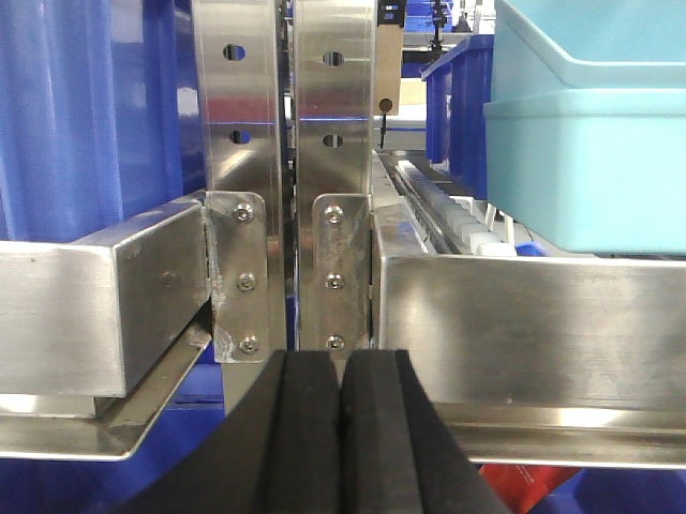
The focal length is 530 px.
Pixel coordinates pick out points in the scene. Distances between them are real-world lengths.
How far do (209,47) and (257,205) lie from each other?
9.8cm

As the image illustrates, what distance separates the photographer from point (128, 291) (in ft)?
0.76

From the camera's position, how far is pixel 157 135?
1.102ft

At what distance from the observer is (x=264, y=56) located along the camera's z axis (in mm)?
311

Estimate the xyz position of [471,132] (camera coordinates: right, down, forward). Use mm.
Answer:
(154, -112, 585)

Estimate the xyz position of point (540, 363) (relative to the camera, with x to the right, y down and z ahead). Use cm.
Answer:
(9.1, 5.6, 23.1)

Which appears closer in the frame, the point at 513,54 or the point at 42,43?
the point at 42,43

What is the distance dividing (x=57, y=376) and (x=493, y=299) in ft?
0.62

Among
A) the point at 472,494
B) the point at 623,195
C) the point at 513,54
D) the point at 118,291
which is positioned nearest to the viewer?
the point at 472,494

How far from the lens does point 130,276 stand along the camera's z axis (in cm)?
23.4

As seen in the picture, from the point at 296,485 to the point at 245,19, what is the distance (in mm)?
281

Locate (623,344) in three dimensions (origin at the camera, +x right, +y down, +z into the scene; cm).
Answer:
(12.6, 4.8, 23.1)

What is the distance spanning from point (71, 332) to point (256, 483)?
0.598 ft

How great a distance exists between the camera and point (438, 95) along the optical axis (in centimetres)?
76.9

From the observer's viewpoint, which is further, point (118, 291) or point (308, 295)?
point (308, 295)

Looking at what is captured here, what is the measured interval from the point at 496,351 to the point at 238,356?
0.21 m

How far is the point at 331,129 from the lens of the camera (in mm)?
328

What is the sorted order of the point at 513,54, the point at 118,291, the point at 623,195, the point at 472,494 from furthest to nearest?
the point at 513,54 > the point at 623,195 > the point at 118,291 > the point at 472,494

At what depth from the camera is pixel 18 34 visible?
0.793ft

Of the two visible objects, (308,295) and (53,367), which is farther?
(308,295)

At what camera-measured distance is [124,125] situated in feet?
0.94

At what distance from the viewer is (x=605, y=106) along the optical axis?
0.987ft

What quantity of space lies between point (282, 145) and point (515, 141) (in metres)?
0.18
